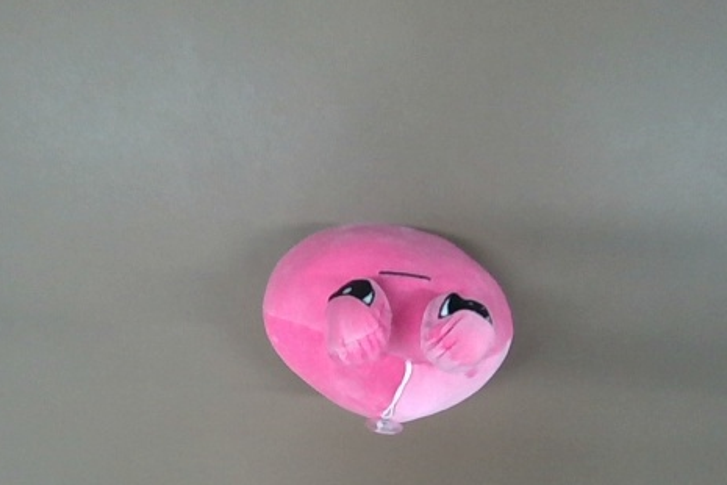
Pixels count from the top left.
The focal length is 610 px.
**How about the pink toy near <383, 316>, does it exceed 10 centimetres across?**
yep

